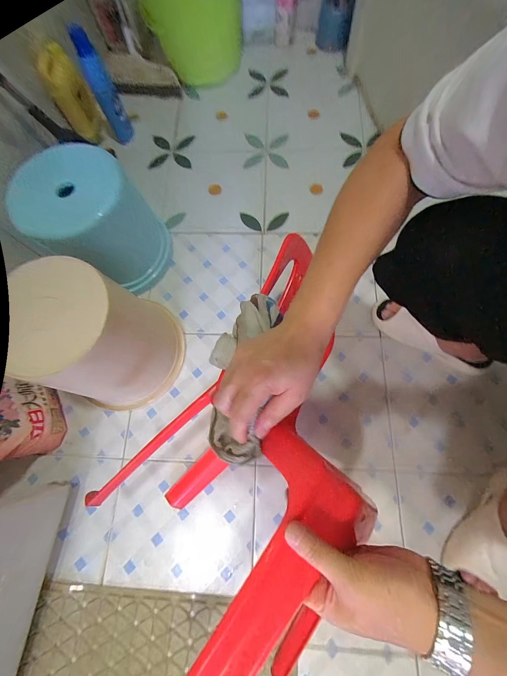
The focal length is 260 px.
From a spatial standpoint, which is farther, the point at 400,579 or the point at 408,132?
the point at 408,132

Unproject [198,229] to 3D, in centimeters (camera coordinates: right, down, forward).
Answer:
(-16.1, -31.5, 76.7)

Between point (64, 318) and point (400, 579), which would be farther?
point (64, 318)

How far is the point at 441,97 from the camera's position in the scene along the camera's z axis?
0.222 metres

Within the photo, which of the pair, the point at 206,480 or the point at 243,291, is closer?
the point at 206,480

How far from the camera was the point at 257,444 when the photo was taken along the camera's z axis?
274mm

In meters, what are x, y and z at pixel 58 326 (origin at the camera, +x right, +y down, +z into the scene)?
(-0.306, -0.018, 0.416)

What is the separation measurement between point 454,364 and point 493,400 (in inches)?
4.68

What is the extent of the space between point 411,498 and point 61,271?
2.599 ft

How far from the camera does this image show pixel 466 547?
48.8 centimetres

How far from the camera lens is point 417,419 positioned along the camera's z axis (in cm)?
60.5

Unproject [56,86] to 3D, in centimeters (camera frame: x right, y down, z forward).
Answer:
(-53.7, -68.6, 72.0)

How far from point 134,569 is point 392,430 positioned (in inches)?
24.28

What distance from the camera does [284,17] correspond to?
907 mm

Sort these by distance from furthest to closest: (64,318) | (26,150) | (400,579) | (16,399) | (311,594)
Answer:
(26,150), (16,399), (64,318), (311,594), (400,579)

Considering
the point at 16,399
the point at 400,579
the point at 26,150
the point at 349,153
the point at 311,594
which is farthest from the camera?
the point at 349,153

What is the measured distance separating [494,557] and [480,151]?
25.43 inches

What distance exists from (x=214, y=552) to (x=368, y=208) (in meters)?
0.663

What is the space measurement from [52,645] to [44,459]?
336 millimetres

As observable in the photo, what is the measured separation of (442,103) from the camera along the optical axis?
0.221m

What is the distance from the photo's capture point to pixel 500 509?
47.6 cm

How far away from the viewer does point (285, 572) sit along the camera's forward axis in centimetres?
23.3

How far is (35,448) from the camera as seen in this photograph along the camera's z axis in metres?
0.552
